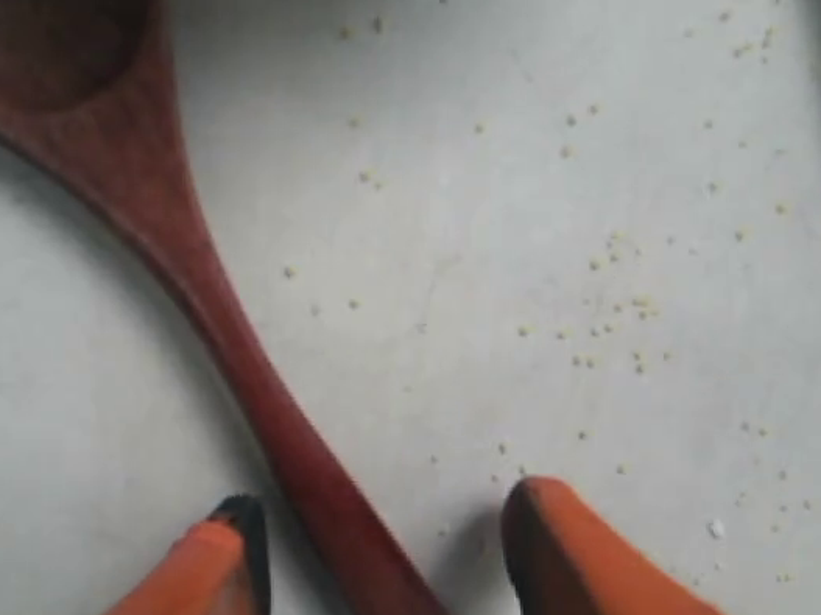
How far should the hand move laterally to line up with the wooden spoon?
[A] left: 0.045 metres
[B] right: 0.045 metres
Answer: [A] left: 0.045 metres
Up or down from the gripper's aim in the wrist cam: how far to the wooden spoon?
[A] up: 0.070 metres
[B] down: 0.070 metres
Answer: [A] up: 0.070 metres
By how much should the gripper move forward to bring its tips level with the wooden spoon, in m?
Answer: 0.012 metres
